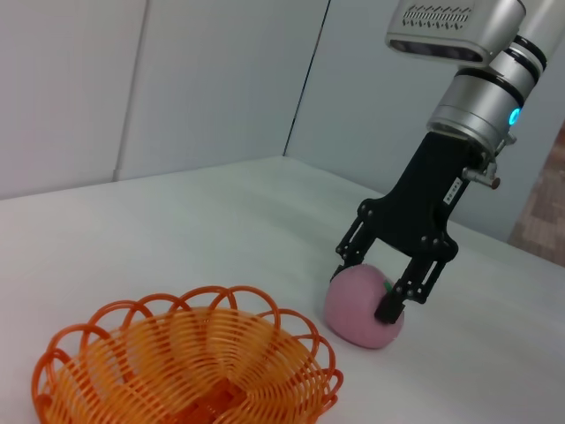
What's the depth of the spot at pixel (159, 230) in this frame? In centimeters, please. Maybe 51.2 cm.
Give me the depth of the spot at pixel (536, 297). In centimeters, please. 63.0 cm, roughly.
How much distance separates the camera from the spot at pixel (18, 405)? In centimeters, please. Somewhere near 27.4 cm.
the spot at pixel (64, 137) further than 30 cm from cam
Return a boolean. True
